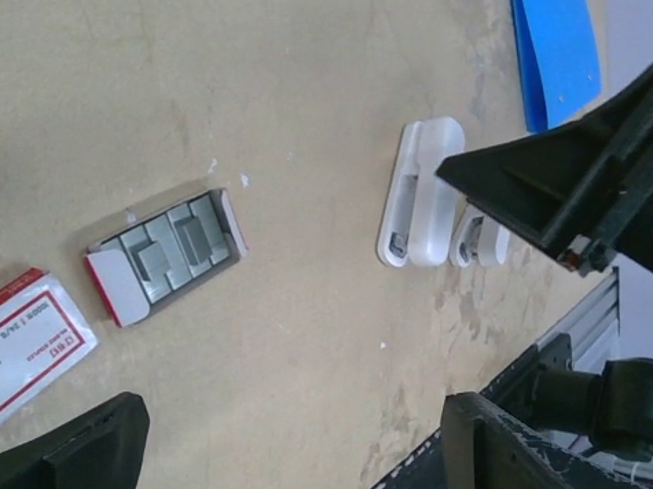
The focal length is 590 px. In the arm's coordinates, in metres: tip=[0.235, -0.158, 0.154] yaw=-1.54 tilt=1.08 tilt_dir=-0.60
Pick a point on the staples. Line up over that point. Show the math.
Staples: at (179, 249)
Spot straight below the gripper: (68, 360)
Error right in the image: about 0.055 m
Error up in the image: about 0.047 m
Image right, in the arm's axes = (cos(yaw), sin(yaw)) = (cos(-1.54), sin(-1.54)) = (0.031, -1.000)
Image up, in the arm's axes = (-sin(yaw), cos(yaw)) = (1.000, 0.031)
Move = error right * image right + error up * image up = 0.055 * (0.031, -1.000) + 0.047 * (1.000, 0.031) = (0.049, -0.054) m
Goal = tip + move = (0.235, -0.158) + (0.049, -0.054) = (0.284, -0.212) m
Distance to move = sqrt(0.049^2 + (-0.054)^2) = 0.073 m
Already lined up (within 0.02 m)? 0.073 >= 0.02, so no
